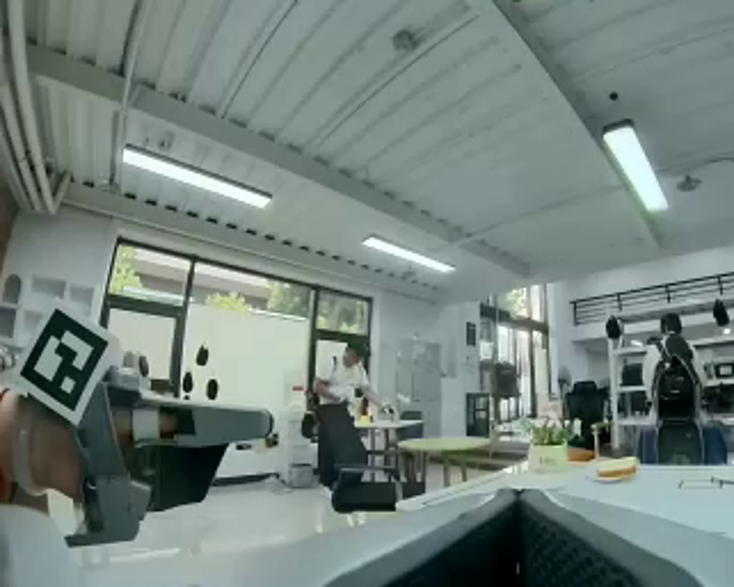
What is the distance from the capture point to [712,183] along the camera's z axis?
2067 millimetres

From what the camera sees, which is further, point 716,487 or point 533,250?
point 533,250

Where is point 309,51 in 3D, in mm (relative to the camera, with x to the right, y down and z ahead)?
(-445, -1443, 2024)

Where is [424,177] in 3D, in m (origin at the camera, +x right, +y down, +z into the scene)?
(0.462, -1.054, 3.079)

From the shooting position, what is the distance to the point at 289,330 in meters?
5.090

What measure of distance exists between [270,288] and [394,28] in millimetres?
3843

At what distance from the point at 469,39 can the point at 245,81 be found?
4.862 feet

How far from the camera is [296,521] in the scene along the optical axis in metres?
2.904

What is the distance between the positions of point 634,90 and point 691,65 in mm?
409

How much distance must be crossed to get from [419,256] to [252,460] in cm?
315.9

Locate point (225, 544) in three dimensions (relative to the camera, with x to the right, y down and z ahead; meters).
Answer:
(-1.253, 1.840, 2.440)

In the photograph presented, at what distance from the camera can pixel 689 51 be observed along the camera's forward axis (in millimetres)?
1197

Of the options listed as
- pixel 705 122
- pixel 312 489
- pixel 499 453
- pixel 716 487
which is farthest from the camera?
pixel 499 453

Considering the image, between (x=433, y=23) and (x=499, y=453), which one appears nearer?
(x=433, y=23)

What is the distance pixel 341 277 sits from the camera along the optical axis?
17.972ft

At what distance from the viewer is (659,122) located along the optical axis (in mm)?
1750

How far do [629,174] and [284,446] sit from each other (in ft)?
14.830

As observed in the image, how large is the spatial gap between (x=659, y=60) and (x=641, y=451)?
286.1 cm

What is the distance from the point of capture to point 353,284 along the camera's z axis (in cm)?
559.6

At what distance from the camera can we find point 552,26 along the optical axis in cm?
147.3

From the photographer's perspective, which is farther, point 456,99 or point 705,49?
point 456,99

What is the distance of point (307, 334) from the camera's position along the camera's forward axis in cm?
520.1

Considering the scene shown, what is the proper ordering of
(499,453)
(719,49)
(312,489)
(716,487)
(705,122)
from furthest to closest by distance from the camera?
(499,453) > (312,489) > (705,122) > (719,49) > (716,487)
